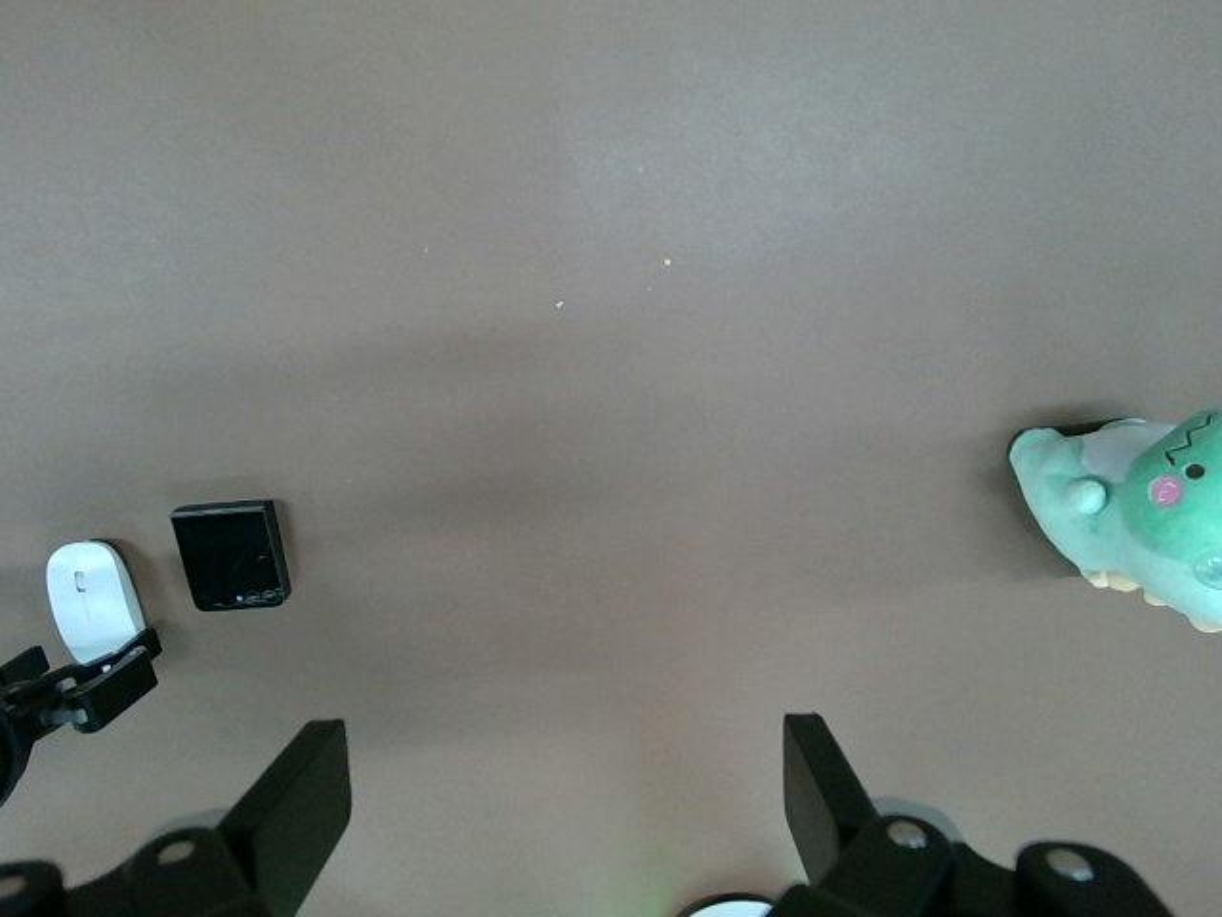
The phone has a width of 8 centimeters.
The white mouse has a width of 6 centimeters.
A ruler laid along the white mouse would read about 9 centimeters.
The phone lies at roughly 55 centimeters from the camera.
